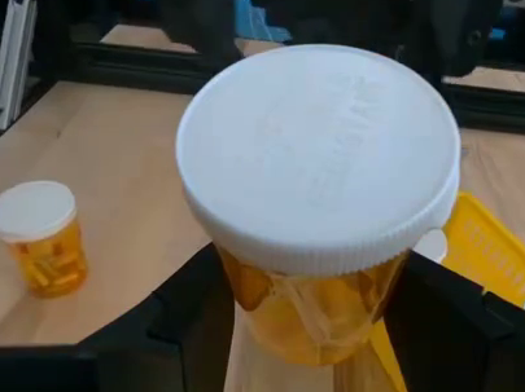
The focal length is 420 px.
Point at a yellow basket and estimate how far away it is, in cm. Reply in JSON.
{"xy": [490, 258], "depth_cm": 27.9}
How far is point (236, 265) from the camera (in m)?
0.07
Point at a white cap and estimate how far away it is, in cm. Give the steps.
Position in the image: (318, 145)
Edges: (178, 160), (459, 160)
Apparent span = 459 - 178 = 281 px
Actual span ~ 4.3 cm
Distance from the camera = focal length * actual span / apparent span = 420 * 4.3 / 281 = 6.4 cm
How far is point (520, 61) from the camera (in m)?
0.17
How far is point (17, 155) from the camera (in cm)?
37.8
